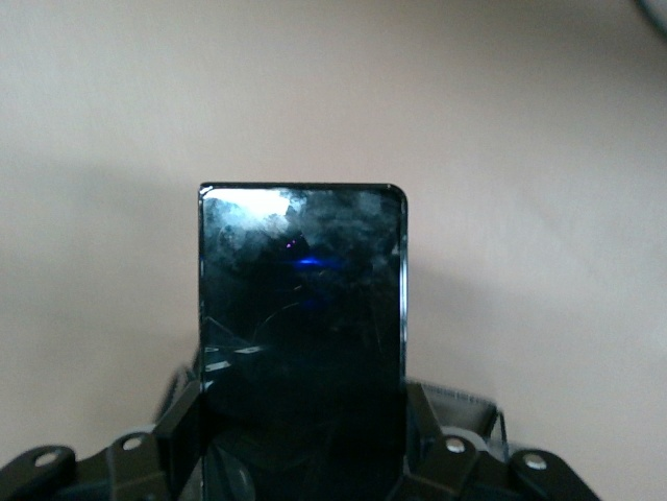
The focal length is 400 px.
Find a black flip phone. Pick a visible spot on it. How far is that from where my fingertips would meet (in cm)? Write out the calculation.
Where the fingertips would meet: at (309, 399), depth ≈ 16.4 cm
Black flip phone: at (304, 261), depth ≈ 13.9 cm
Ahead = object depth − fingertip depth = 13.9 − 16.4 = -2.5 cm
Right of the fingertips ≈ 0.0 cm
Down from the fingertips ≈ -5.7 cm
Distance = √(ahead² + right² + down²) = √((-2.5)² + 0.0² + (-5.7)²) = 6.2 cm
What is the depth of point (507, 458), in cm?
10.4
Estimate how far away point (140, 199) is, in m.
0.273
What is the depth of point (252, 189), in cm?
13.8
